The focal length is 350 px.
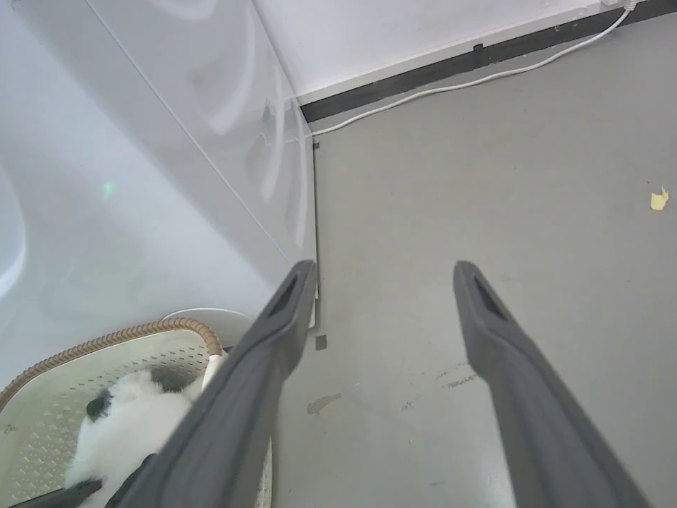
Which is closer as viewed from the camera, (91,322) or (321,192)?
(91,322)

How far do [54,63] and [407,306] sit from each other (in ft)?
1.348

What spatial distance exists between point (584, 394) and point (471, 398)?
119 mm

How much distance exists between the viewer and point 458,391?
38.6cm

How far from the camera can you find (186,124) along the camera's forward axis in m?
0.290

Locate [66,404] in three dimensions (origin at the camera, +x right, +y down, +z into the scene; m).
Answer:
(-0.334, 0.185, 0.445)

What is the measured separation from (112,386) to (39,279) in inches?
6.54

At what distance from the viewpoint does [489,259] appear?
1.530ft

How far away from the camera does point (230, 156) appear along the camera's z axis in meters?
0.351

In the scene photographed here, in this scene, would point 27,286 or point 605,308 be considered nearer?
point 27,286

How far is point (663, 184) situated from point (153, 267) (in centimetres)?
65.3

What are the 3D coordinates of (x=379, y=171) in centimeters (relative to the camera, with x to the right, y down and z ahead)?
(7.6, -15.6, 64.3)

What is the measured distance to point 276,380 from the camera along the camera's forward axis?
78mm

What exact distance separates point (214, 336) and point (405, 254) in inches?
11.36

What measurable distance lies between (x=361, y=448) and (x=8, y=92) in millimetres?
420

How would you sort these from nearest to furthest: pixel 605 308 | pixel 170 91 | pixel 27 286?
1. pixel 170 91
2. pixel 27 286
3. pixel 605 308

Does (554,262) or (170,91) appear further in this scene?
(554,262)

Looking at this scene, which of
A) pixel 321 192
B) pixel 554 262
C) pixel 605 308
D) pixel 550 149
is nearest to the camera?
pixel 605 308

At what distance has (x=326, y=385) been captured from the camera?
0.444 m

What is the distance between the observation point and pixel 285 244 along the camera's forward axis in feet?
1.439

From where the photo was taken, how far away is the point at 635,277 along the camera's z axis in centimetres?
38.5

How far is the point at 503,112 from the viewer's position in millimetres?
621

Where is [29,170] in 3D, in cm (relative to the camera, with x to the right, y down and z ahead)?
(-20.7, -5.6, 24.3)
